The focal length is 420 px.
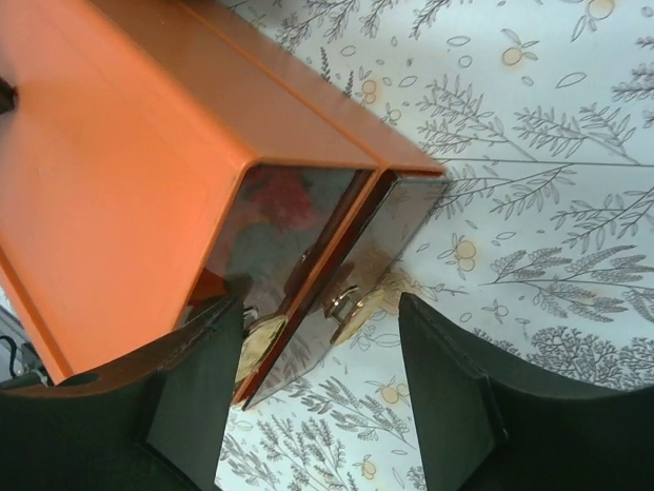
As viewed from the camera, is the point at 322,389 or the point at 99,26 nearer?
the point at 99,26

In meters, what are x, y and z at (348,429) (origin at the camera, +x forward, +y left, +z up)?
(0.286, -0.015, -0.128)

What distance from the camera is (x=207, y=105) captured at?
0.118 m

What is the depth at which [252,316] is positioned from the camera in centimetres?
16.2

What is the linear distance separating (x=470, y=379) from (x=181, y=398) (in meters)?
0.056

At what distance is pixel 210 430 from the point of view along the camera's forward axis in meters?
0.103

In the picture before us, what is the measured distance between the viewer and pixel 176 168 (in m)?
0.120

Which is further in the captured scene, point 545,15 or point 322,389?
point 322,389

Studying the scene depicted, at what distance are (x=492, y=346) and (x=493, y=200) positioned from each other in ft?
0.438

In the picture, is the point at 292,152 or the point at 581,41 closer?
the point at 292,152

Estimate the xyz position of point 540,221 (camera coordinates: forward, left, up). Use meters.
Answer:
(0.200, -0.104, 0.011)

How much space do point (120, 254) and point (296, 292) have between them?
7.2cm

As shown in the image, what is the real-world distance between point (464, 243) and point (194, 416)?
0.565 feet

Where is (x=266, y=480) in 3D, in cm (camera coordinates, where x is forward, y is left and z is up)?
(34.3, 5.1, -19.8)

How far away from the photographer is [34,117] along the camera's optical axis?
17.8 cm

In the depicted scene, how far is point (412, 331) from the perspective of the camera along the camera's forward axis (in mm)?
125

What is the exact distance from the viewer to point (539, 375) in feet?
0.251

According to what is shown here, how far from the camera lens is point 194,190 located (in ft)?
0.382

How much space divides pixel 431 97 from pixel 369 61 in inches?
1.79

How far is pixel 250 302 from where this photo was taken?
0.516 feet

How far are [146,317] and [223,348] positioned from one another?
0.139 feet

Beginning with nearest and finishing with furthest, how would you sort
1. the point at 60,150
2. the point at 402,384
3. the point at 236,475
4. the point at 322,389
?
the point at 60,150
the point at 402,384
the point at 322,389
the point at 236,475

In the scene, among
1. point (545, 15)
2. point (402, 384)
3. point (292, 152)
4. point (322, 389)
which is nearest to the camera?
point (292, 152)
